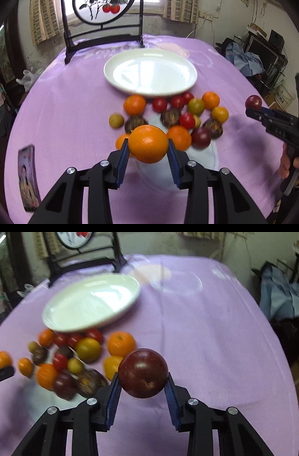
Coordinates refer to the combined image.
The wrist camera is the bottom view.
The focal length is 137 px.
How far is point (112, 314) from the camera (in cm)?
23.4
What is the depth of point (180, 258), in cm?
48.8
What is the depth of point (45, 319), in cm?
25.7
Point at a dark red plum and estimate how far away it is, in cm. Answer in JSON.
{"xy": [143, 373], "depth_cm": 9.9}
